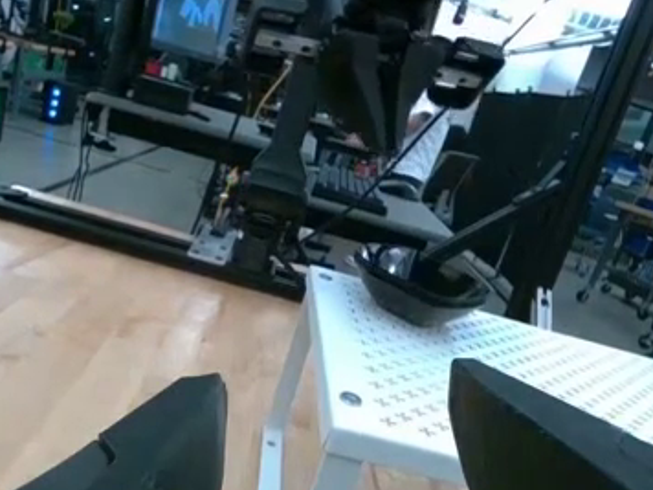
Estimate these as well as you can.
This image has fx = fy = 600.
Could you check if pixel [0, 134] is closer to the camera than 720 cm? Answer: Yes.
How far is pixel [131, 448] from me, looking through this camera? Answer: 7 cm.
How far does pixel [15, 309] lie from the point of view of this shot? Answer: 51 cm.
